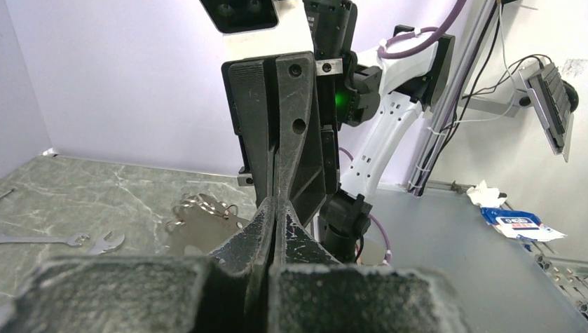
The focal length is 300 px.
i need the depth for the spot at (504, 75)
Roughly 73.9 cm.
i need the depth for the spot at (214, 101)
Roughly 75.3 cm.
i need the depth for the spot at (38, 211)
Roughly 59.9 cm.
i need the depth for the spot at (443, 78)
Roughly 48.8 cm.
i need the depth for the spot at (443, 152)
Roughly 99.0 cm.
